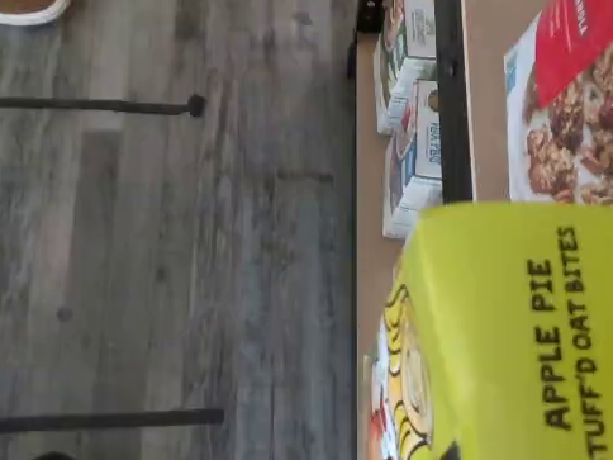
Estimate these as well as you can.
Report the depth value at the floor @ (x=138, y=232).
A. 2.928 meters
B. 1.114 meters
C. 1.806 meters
B.
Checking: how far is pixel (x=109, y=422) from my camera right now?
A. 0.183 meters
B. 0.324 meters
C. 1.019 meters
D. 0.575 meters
C.
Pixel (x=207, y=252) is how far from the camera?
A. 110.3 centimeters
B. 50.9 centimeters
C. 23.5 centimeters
A.
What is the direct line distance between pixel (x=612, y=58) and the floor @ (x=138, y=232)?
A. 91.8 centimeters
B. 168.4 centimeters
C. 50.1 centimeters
A.
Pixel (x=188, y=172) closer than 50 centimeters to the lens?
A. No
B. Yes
A.
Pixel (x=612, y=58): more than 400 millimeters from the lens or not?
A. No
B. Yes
A.
